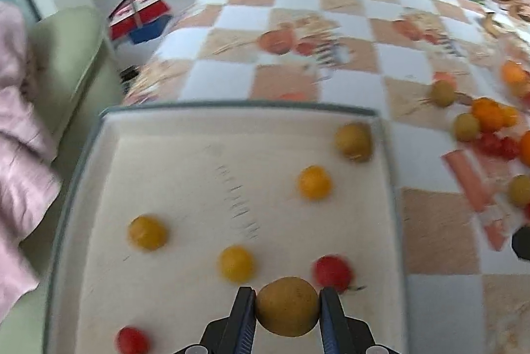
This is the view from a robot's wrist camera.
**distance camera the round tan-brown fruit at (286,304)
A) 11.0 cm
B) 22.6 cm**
A)

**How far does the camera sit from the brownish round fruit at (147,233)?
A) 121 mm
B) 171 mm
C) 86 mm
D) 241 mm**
B)

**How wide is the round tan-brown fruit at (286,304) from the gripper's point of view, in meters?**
0.024 m.

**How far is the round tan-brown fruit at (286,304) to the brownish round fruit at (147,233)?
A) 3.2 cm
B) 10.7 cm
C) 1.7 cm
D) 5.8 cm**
B)

